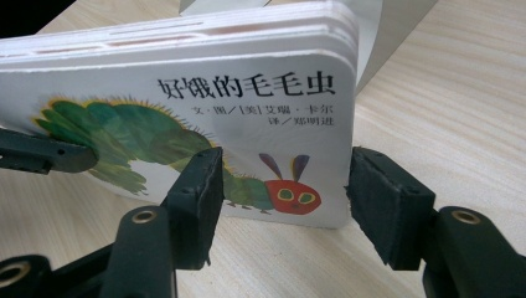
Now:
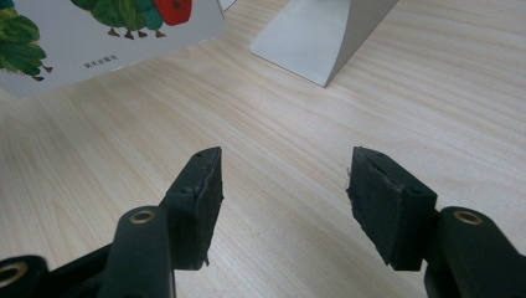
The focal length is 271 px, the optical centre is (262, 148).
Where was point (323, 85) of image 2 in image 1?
hidden
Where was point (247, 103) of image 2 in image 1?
hidden
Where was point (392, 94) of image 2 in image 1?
[415, 117]
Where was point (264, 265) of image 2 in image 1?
[288, 285]
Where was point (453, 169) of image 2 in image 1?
[478, 196]
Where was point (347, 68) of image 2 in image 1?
[370, 89]
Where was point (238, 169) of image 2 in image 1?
hidden
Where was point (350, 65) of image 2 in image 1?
[372, 85]
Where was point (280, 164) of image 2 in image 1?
hidden
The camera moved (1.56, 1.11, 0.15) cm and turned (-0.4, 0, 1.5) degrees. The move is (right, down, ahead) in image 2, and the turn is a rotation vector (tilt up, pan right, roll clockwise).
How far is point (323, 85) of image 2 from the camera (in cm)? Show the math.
Match in image 1: hidden, so can't triangulate
Estimated depth ~ 19.7 cm
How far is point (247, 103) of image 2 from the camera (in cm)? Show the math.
Match in image 1: hidden, so can't triangulate
Estimated depth ~ 21.1 cm
